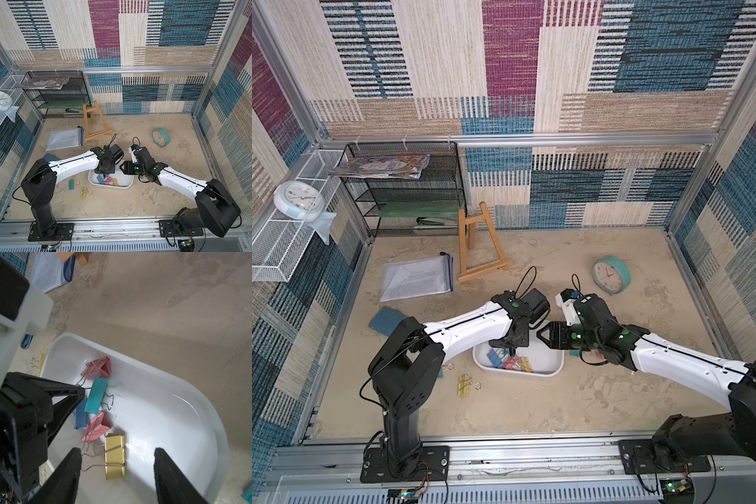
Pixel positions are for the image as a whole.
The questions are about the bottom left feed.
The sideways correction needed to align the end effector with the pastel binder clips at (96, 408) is 3.3 cm to the left.
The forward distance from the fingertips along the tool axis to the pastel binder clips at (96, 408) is 11.0 cm.
